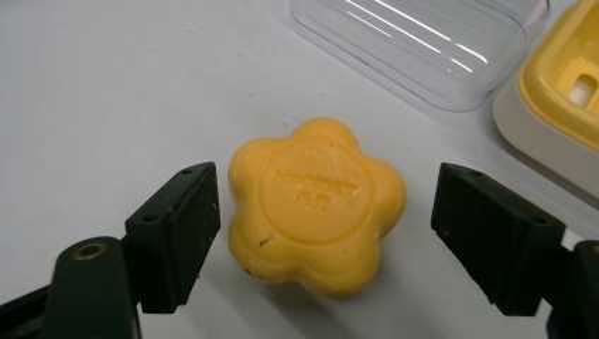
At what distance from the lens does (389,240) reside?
0.129 metres

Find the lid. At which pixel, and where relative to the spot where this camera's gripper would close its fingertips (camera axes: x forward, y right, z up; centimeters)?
(424, 43), offset (6.8, 6.5, 8.1)

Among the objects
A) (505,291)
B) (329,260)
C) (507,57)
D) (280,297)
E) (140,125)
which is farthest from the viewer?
(507,57)

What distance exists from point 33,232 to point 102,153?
0.042 m

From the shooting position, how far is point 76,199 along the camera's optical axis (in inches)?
5.29

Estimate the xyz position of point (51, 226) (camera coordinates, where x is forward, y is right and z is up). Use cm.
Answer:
(12.9, -10.5, -2.4)

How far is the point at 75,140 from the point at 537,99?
0.674 feet

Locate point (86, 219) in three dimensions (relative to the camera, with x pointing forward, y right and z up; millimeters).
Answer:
(130, -91, -22)

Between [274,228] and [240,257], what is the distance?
1.4cm

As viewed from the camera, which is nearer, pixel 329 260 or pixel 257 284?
pixel 329 260

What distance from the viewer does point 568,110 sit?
0.116 m

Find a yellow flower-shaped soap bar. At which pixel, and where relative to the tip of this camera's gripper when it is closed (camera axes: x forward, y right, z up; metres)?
[317,205], offset (-0.014, -0.003, -0.005)

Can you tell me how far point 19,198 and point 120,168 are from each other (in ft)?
0.142

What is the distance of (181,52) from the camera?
17.4 centimetres

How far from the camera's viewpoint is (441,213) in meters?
0.094

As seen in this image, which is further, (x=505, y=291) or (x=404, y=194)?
(x=404, y=194)

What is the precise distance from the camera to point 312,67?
0.560 ft

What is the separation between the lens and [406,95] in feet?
0.534

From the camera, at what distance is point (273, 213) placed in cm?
9.7
